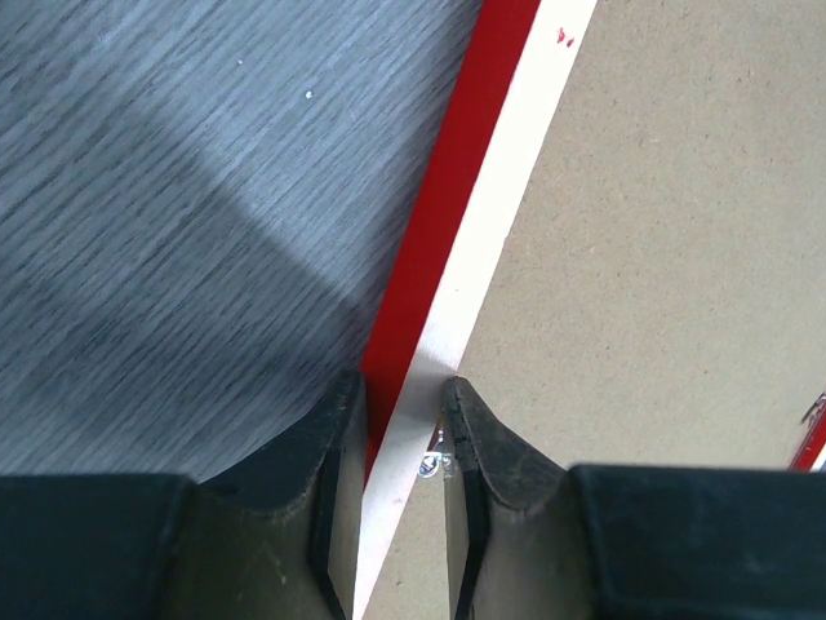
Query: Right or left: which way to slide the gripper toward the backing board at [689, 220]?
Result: right
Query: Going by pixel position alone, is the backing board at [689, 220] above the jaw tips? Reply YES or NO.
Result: YES
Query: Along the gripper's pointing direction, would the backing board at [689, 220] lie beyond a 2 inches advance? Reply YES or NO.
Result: YES
